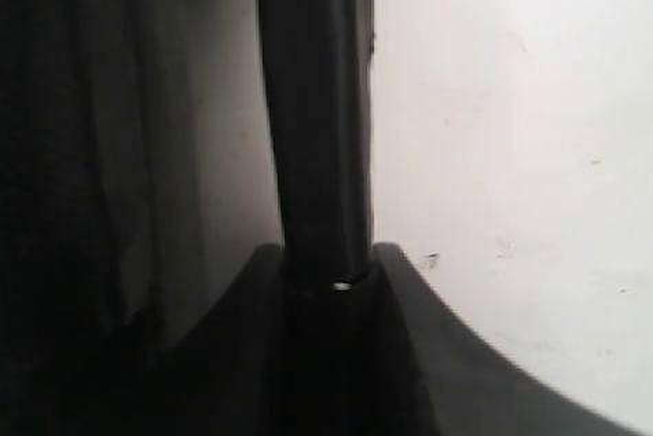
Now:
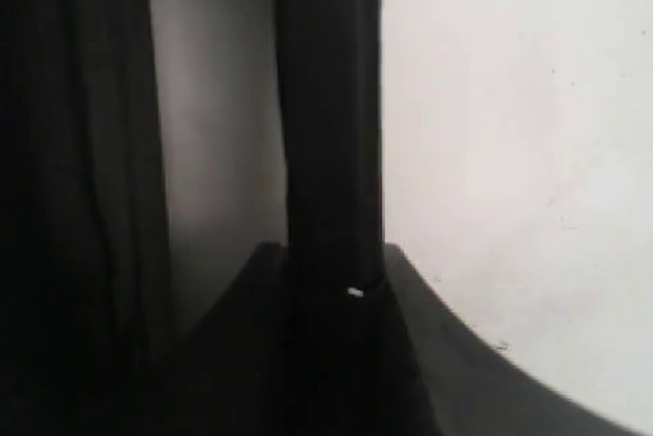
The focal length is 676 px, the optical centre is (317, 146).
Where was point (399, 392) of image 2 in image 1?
on the gripper
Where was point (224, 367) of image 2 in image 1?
on the gripper
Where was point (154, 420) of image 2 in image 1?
on the gripper
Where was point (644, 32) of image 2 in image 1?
out of view
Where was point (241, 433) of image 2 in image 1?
on the gripper
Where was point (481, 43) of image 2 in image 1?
out of view
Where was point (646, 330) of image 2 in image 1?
out of view
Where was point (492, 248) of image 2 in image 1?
out of view
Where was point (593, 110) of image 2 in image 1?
out of view
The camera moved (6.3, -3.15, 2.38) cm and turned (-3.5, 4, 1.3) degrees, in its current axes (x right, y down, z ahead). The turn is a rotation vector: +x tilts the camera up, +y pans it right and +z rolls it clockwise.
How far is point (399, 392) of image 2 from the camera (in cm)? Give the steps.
Match in image 1: it moves with the camera, so can't triangulate
Depth ≈ 7.0 cm
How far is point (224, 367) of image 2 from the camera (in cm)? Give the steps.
Match in image 1: it moves with the camera, so can't triangulate
Depth ≈ 7.7 cm
